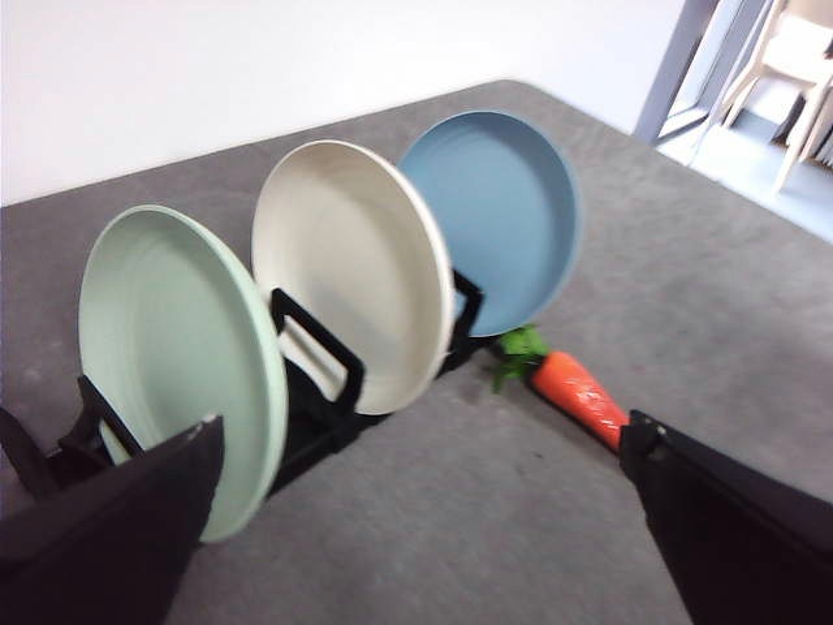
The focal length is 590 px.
Should a planner that only sees the left half of the picture be able to grasp the carrot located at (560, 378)? Answer: no
Would panning the wrist camera slightly right bring the carrot nearer the image centre? Answer: yes
